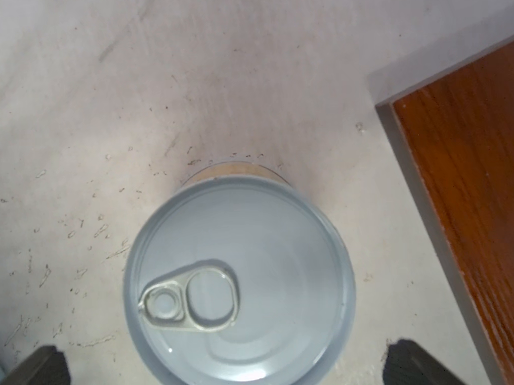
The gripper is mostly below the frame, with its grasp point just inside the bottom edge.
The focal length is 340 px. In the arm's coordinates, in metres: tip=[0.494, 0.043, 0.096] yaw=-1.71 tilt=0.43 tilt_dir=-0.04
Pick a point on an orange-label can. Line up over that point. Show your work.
Orange-label can: at (240, 296)
Where the gripper would land: (228, 327)
Gap right in the picture ≈ 0.005 m
Gap up in the picture ≈ 0.010 m
Picture right, in the arm's axes = (cos(yaw), sin(yaw)) = (cos(-1.71), sin(-1.71)) = (-0.139, -0.990)
Picture up, in the arm's axes = (-sin(yaw), cos(yaw)) = (0.990, -0.139)
Move = gap right · picture right + gap up · picture up = 0.005 · (-0.139, -0.990) + 0.010 · (0.990, -0.139) = (0.009, -0.006) m
Target = tip + move = (0.494, 0.043) + (0.009, -0.006) = (0.503, 0.037) m
Length of the move = √(0.009² + (-0.006)²) = 0.011 m
Lined up already (within 0.02 m)? 0.011 < 0.02, so yes
